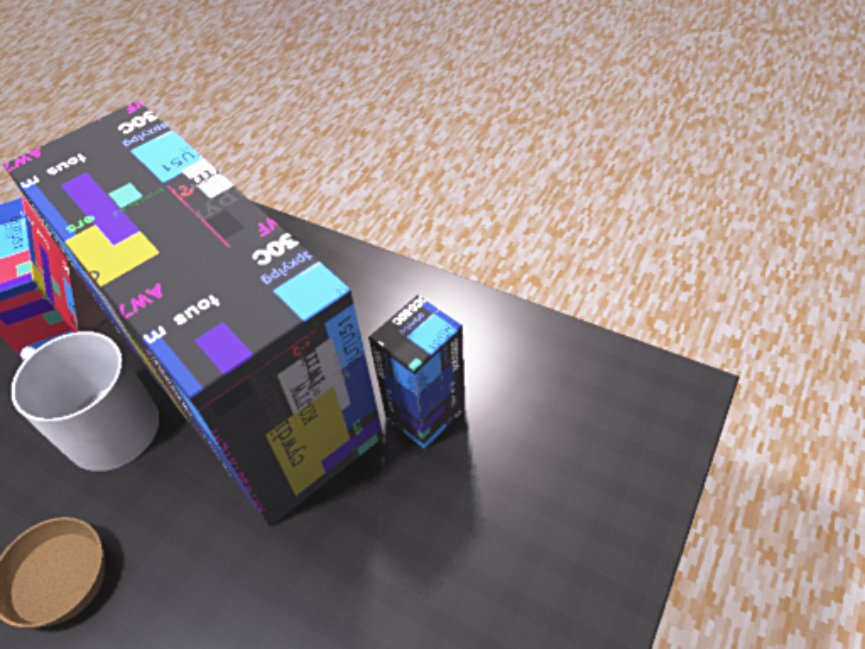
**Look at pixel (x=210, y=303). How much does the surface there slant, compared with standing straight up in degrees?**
90 degrees.

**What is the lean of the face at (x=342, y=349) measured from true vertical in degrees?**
0 degrees.

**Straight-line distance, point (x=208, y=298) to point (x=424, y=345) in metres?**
0.134 meters.

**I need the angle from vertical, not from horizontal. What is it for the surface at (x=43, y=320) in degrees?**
0 degrees.

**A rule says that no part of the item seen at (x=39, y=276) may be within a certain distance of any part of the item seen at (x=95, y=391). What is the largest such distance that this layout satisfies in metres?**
0.042 meters.

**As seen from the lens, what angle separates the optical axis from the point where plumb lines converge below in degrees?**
38 degrees.

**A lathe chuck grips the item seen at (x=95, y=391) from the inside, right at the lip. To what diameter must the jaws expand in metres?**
0.070 meters.

